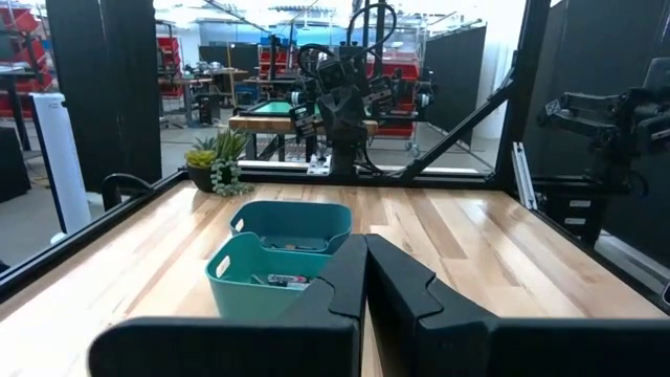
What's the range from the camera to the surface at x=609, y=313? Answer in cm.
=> 37.6 cm
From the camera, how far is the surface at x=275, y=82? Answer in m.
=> 3.279 m
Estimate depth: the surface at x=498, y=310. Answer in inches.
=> 14.8 in
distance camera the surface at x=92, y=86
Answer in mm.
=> 2620 mm
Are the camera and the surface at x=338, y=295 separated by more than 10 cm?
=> nope
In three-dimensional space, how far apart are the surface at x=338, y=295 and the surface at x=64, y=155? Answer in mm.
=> 2641 mm
